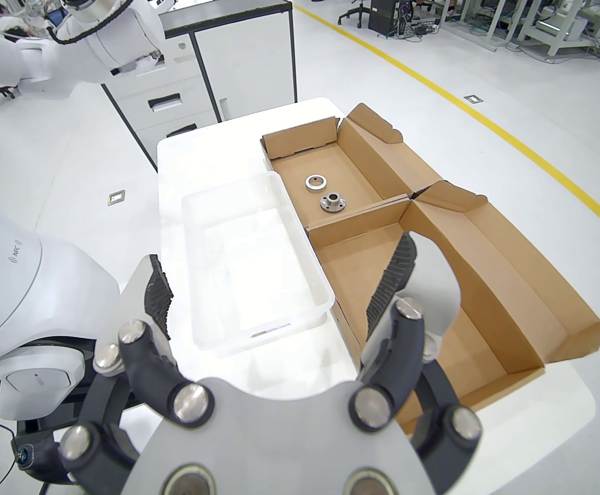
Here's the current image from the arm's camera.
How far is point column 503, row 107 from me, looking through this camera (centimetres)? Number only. 191.1
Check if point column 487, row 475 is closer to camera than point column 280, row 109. Yep
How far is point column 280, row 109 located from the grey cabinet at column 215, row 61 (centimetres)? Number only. 37.0
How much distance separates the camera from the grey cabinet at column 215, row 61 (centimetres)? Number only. 86.6
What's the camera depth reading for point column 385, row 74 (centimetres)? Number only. 231.7
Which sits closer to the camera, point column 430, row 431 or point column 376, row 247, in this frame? point column 430, row 431
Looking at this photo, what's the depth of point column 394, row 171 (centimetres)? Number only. 51.1
